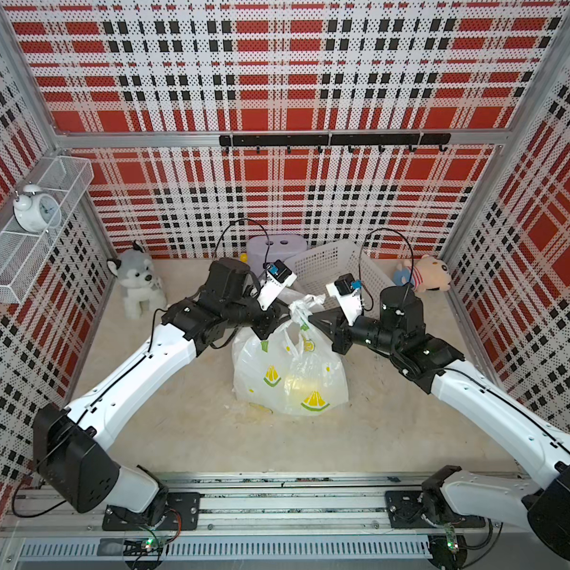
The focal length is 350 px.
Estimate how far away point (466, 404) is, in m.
0.51
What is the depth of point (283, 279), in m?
0.64
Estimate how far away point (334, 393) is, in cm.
84.5
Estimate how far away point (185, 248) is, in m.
1.26
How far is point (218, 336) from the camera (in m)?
0.57
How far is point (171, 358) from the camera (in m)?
0.50
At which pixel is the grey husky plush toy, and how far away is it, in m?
(143, 289), 1.014 m
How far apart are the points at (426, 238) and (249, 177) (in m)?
0.66
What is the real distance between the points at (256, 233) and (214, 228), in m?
0.14
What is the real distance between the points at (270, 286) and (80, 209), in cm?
74.5
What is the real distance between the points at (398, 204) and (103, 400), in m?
1.02
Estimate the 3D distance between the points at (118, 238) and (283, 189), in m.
0.59
